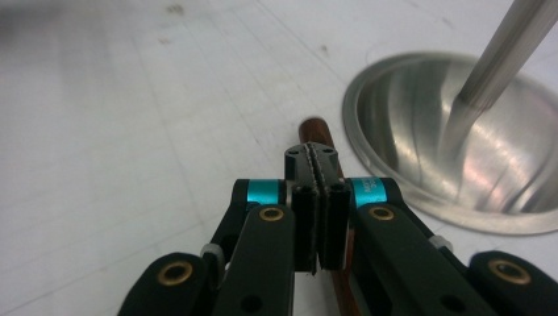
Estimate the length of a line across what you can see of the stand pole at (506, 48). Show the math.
Actual span ≈ 1.9 cm
Opposite edges: (492, 38), (524, 62)
Apparent span = √((524 − 492)² + (62 − 38)²) = 40 px
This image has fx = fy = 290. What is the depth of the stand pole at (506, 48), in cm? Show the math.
Depth = focal length × actual span / apparent span = 290 × 1.9 / 40 = 13.8 cm
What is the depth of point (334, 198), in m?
0.074
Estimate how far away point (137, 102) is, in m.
0.200
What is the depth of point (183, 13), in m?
0.276
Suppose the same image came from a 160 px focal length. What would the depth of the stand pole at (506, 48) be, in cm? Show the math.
Depth = focal length × actual span / apparent span = 160 × 1.9 / 40 = 7.6 cm
